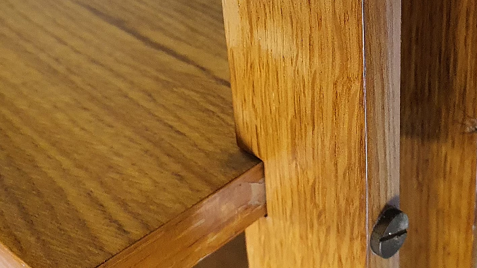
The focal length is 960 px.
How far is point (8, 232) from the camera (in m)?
0.258
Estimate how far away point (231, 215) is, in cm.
27.7
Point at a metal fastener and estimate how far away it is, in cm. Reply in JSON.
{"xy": [390, 232], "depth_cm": 27.0}
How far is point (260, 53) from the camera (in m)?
0.267
